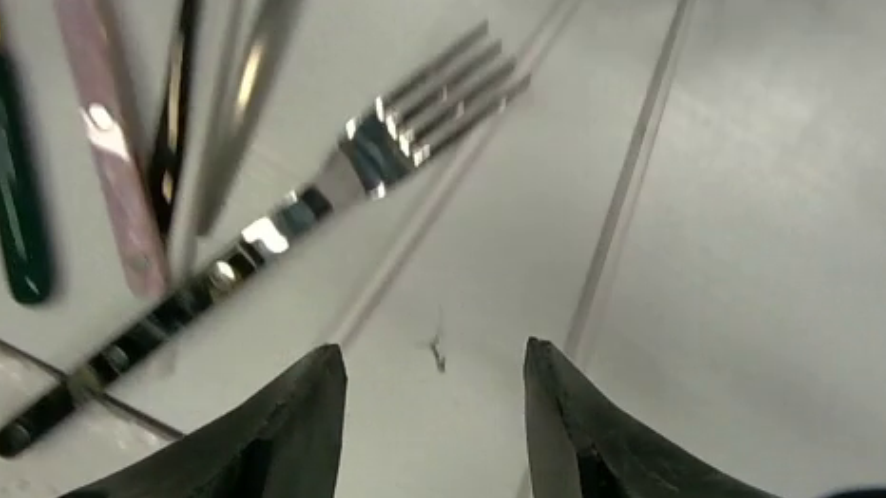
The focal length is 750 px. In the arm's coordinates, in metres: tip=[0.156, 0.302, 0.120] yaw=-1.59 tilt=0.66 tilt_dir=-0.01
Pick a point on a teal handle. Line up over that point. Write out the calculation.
Teal handle: at (6, 145)
Where the gripper would land: (446, 257)
Offset right in the image ≈ -0.135 m
Offset up in the image ≈ 0.039 m
Image right, in the arm's axes = (cos(yaw), sin(yaw)) = (cos(-1.59), sin(-1.59)) = (-0.019, -1.000)
Image up, in the arm's axes = (-sin(yaw), cos(yaw)) = (1.000, -0.019)
Move = offset right × image right + offset up × image up = -0.135 × (-0.019, -1.000) + 0.039 × (1.000, -0.019) = (0.042, 0.134) m
New position = tip + move = (0.156, 0.302) + (0.042, 0.134) = (0.198, 0.436) m
Length of the move = √(0.042² + 0.134²) = 0.140 m
Lined up before moving (within 0.02 m)? 0.140 ≥ 0.02, so no
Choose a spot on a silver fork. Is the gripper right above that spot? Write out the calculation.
Silver fork: at (411, 124)
Where the gripper would land: (446, 257)
Offset right in the image ≈ -0.010 m
Offset up in the image ≈ 0.044 m
Image right, in the arm's axes = (cos(yaw), sin(yaw)) = (cos(-1.59), sin(-1.59)) = (-0.019, -1.000)
Image up, in the arm's axes = (-sin(yaw), cos(yaw)) = (1.000, -0.019)
Move = offset right × image right + offset up × image up = -0.010 × (-0.019, -1.000) + 0.044 × (1.000, -0.019) = (0.044, 0.009) m
New position = tip + move = (0.156, 0.302) + (0.044, 0.009) = (0.200, 0.311) m
Length of the move = √(0.044² + 0.009²) = 0.045 m
Lined up (within 0.02 m)? 0.045 ≥ 0.02, so no
